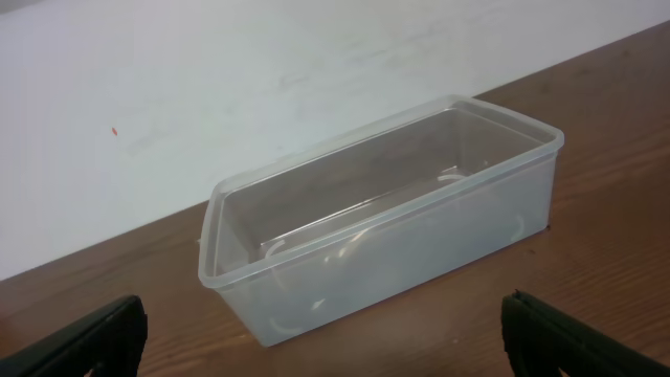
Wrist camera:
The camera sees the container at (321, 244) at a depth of 0.256 m.
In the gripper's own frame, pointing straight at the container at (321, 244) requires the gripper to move down.
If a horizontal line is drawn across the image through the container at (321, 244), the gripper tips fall below it.
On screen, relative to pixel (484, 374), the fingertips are higher.
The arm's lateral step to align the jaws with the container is 0.011 m to the left.
